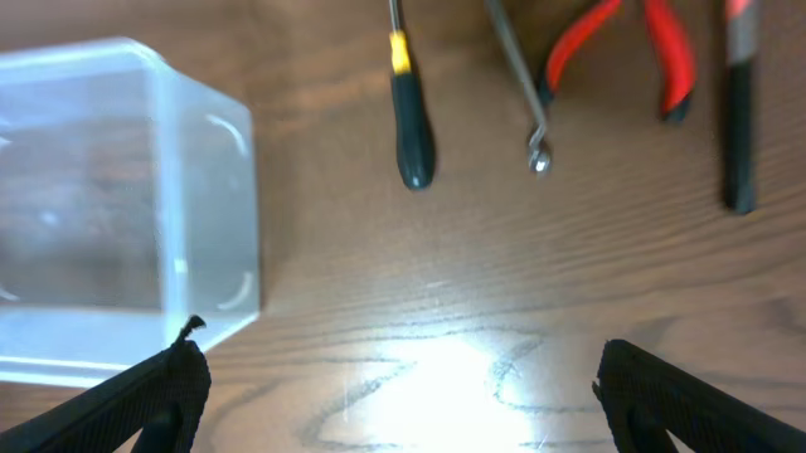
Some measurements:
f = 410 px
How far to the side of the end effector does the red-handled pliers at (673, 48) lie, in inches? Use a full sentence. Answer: Lining my fingers up with the red-handled pliers at (673, 48) takes a sideways move of 5.9 in right.
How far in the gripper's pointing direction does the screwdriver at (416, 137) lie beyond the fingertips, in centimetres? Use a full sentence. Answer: Along where the gripper points, the separation between its tips and the screwdriver at (416, 137) is 18.5 cm.
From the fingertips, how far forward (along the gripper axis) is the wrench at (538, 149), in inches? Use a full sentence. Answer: To be level with the wrench at (538, 149), the gripper must still advance 6.9 in.
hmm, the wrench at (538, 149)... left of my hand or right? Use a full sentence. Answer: In this image, the wrench at (538, 149) sits on the gripper's right.
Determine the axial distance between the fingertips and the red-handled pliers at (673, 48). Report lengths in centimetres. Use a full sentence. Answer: For the fingertips to be even with the red-handled pliers at (673, 48), the arm must advance 17.4 cm.
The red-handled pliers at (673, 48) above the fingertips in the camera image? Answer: Yes.
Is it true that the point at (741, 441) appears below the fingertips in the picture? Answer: Yes.
